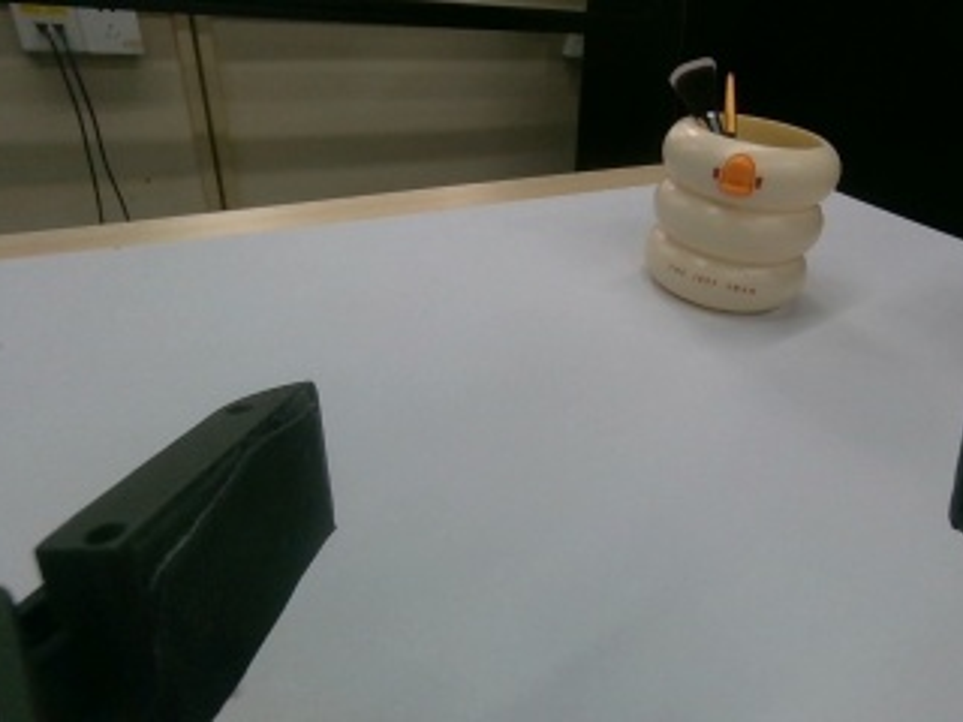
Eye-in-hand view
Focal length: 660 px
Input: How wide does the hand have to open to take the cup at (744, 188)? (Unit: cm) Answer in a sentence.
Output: The span of the cup at (744, 188) from edge to edge is 9.5 cm.
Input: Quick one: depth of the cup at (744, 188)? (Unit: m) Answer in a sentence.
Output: The cup at (744, 188) is at a depth of 0.344 m.
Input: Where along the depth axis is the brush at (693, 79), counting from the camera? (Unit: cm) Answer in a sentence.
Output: Along the camera's viewing axis, the brush at (693, 79) is 38.2 cm out.
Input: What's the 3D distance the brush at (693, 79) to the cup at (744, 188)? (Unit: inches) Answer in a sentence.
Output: Measured in 3D, the distance from the brush at (693, 79) to the cup at (744, 188) is 3.4 in.
